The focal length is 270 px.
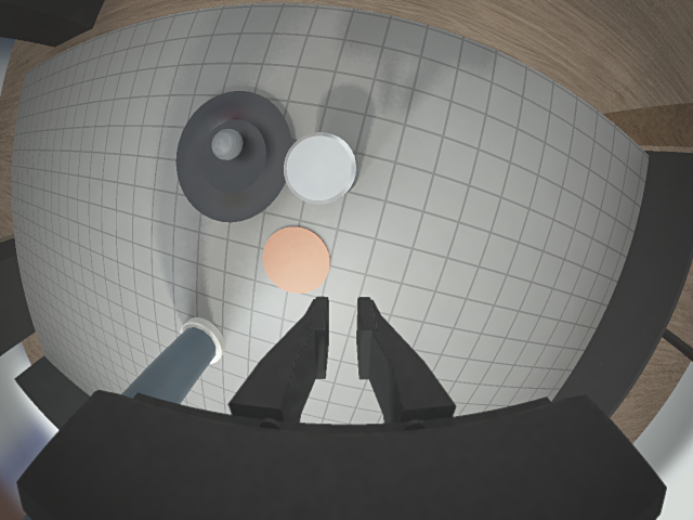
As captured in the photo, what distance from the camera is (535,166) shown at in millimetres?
318

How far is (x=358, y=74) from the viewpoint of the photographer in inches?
11.98

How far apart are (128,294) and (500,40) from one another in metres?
1.548

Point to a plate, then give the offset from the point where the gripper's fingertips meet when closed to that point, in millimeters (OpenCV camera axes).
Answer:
[243, 174], offset (-142, -149, 214)

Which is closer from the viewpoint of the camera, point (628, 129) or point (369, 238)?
point (369, 238)

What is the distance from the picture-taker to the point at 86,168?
36.3 cm

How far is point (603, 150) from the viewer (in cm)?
29.1

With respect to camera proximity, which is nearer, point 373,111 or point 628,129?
point 373,111

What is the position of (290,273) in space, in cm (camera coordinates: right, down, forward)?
(-8.0, 1.9, 38.9)

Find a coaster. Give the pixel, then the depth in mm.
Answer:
(296, 259), 382 mm

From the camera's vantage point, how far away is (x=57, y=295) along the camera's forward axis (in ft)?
1.561

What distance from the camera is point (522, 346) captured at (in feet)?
1.329

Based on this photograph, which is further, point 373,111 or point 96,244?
point 96,244

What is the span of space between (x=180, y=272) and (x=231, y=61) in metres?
0.349

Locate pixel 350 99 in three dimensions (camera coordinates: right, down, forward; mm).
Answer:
(5, -210, 316)

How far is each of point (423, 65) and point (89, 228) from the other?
0.690m

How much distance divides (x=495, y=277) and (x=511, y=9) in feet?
4.386

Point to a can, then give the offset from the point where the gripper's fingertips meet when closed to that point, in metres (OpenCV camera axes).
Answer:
(321, 168), offset (-0.020, -0.110, 0.093)

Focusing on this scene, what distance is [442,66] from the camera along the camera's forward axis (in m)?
0.291

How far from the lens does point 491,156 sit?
1.058ft

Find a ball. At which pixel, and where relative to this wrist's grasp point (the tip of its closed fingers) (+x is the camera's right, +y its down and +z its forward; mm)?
(226,144), offset (-148, -175, 164)
